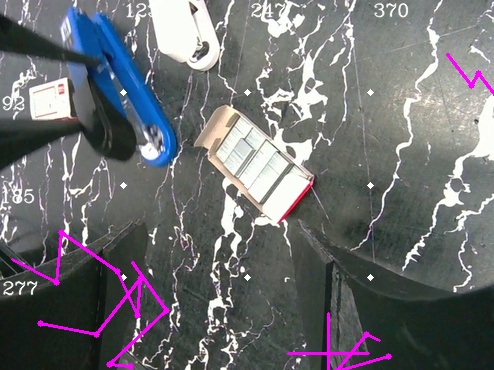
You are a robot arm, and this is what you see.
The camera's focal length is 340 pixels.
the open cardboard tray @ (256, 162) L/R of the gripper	right
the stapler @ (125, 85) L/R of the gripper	left
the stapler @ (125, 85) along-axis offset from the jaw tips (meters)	0.15
